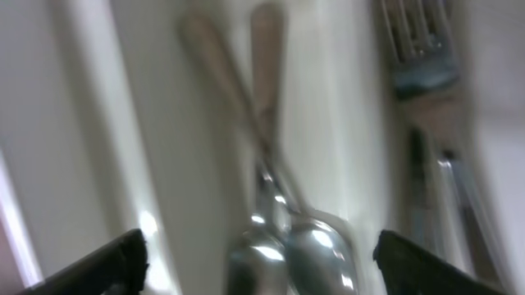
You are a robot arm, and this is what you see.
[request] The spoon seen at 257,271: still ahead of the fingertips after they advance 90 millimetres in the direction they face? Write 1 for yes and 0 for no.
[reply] 0
